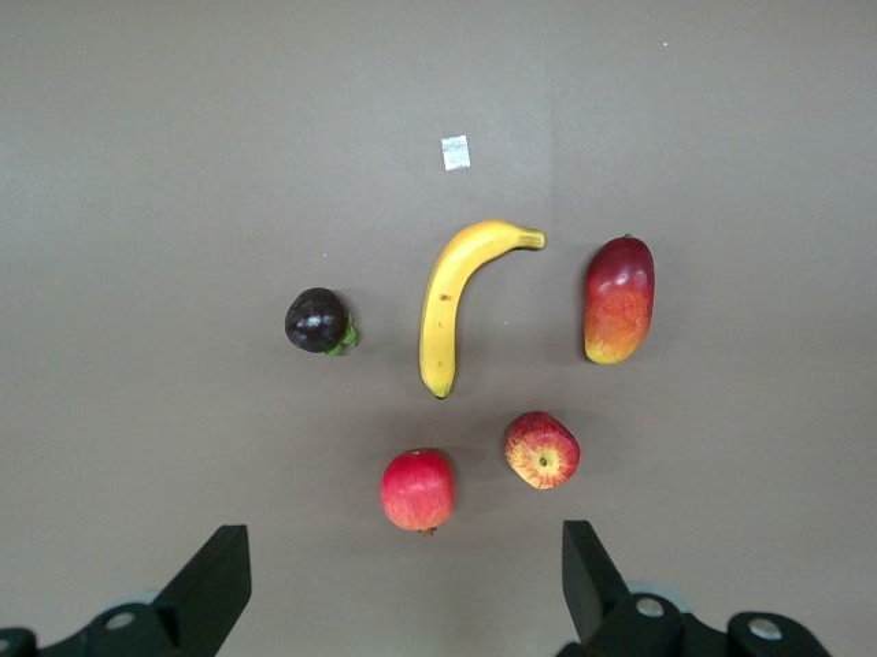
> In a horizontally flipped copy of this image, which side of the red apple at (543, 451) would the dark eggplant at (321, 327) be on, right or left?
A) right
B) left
A) right
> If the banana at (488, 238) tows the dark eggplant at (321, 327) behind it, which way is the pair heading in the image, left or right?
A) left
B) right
B) right
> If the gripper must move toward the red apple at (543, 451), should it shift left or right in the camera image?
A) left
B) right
B) right
